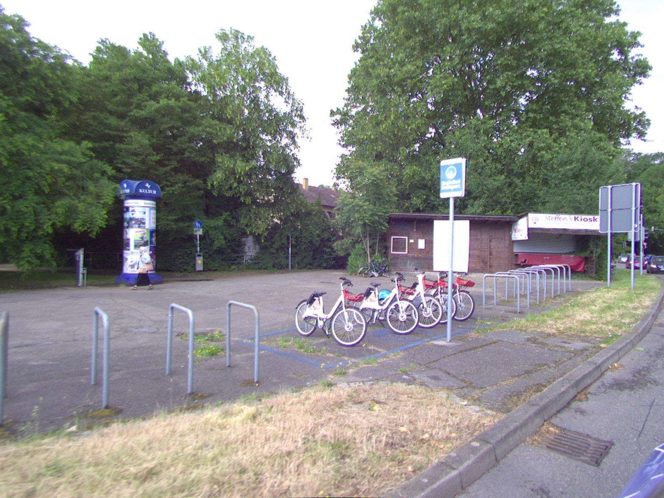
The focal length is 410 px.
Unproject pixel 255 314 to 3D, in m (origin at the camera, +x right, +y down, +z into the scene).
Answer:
(-1.86, 1.53, 9.97)

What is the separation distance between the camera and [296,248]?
90.7 ft

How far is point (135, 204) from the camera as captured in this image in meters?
16.6

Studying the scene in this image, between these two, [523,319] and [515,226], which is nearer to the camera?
[523,319]

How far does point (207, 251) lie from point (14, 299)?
11913 millimetres

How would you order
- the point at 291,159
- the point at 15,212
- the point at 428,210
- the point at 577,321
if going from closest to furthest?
1. the point at 577,321
2. the point at 15,212
3. the point at 428,210
4. the point at 291,159

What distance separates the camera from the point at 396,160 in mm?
24372

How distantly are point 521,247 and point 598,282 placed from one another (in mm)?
3485

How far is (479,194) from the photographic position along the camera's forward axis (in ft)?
68.4

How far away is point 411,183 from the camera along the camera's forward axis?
68.4 ft

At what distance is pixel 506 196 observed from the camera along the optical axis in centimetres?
2168

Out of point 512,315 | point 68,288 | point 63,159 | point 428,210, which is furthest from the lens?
point 428,210

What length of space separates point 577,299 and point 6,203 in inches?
712

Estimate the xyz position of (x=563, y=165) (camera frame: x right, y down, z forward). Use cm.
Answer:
(1211, -421, 2136)

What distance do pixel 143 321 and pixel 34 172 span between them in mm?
9707

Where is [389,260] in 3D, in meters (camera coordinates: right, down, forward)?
(2.70, 0.54, 19.42)

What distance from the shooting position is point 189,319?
9.34 m

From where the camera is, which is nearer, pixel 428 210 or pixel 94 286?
pixel 94 286

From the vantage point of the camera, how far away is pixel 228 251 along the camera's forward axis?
23.9m

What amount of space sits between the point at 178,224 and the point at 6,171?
7287mm

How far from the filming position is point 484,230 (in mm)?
19506

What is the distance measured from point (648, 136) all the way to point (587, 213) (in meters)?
15.5

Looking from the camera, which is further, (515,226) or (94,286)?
(515,226)
